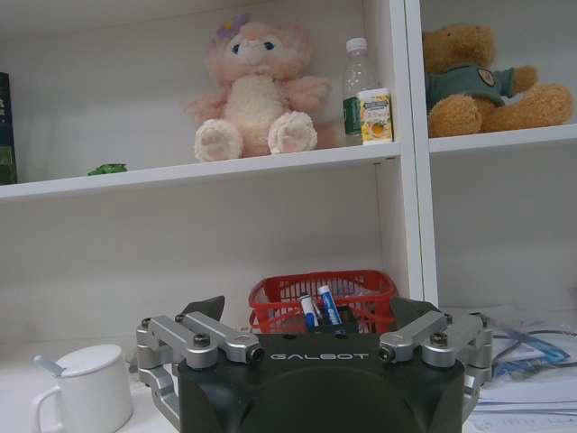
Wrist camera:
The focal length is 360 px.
> I'd like to know which is nearer the camera: pixel (384, 154) or pixel (114, 266). Tell me briefly.
Pixel (384, 154) is closest.
> How far off is pixel (69, 335) from whoever took this picture? No need to be exact. Tell me briefly.
Pixel (69, 335) sits about 82 cm away.
> Of the two, pixel (510, 234) and pixel (299, 93), which is closest to the camera? Tell me briefly.
Pixel (299, 93) is closer to the camera.
> Compare the depth of pixel (380, 233) and pixel (394, 78); which is closer to the camera? Tell me briefly.
Pixel (394, 78) is closer to the camera.
